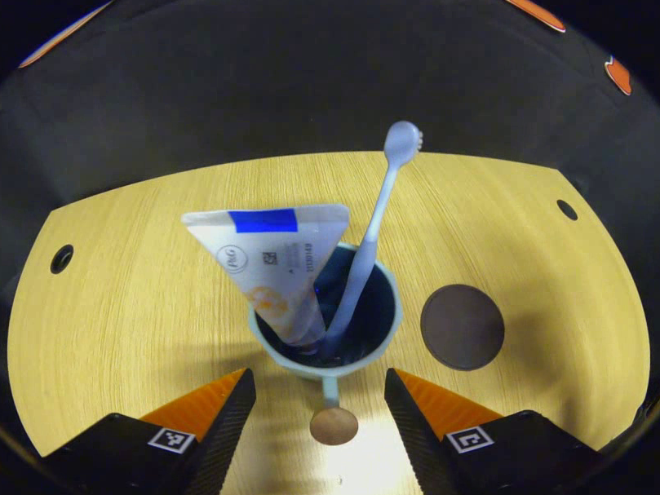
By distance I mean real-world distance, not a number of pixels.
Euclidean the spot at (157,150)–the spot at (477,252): 19.8 in.
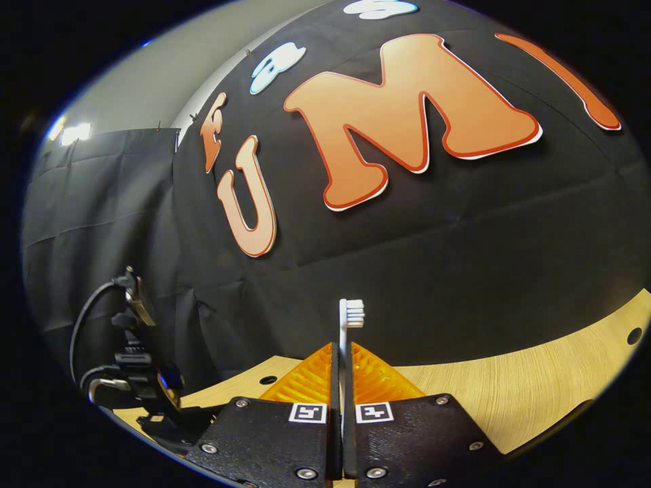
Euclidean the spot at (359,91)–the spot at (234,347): 37.1 in.
